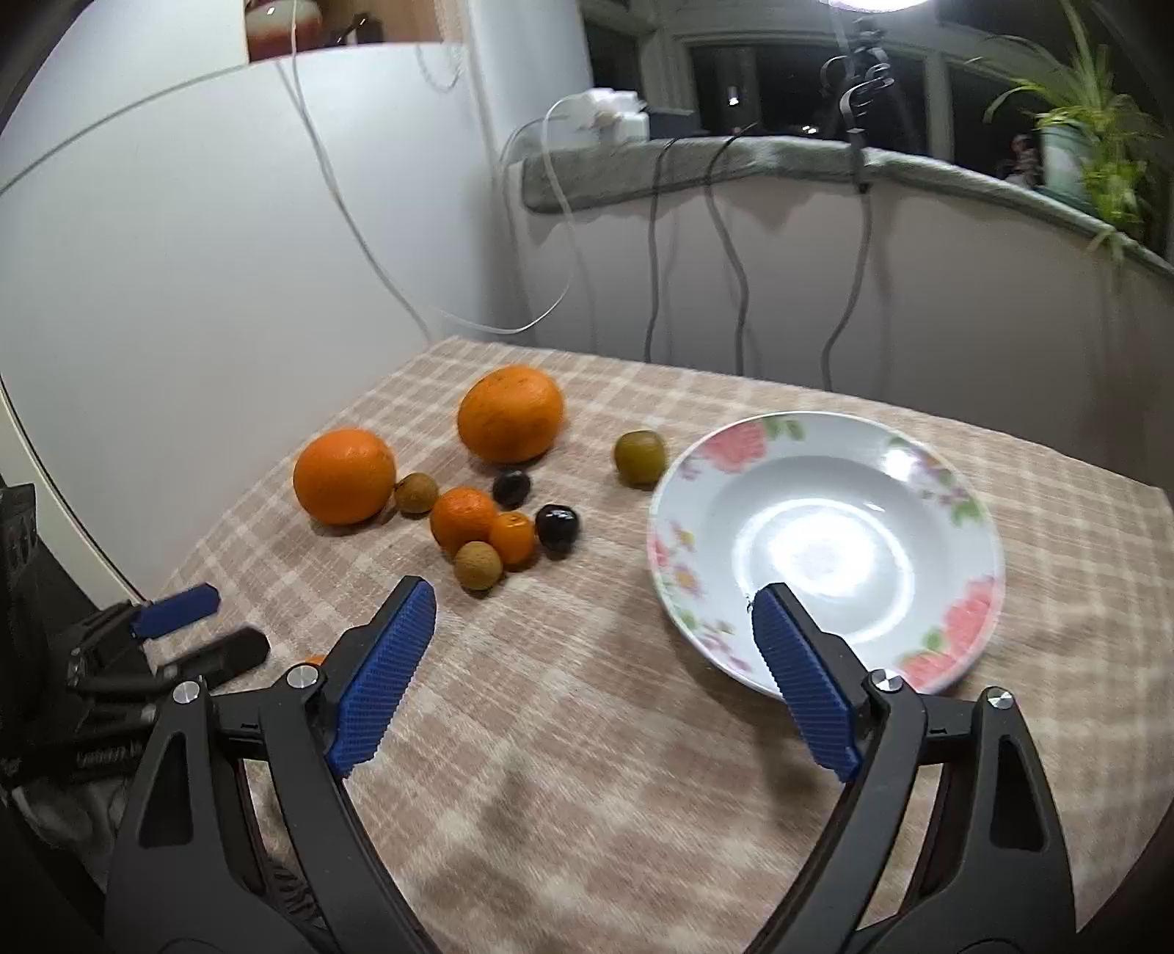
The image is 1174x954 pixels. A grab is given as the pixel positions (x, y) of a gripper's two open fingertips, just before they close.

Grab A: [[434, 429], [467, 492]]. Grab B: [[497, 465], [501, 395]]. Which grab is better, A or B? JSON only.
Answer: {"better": "B", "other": "misses"}

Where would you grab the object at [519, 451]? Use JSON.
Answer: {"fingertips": [[450, 442], [577, 405]]}

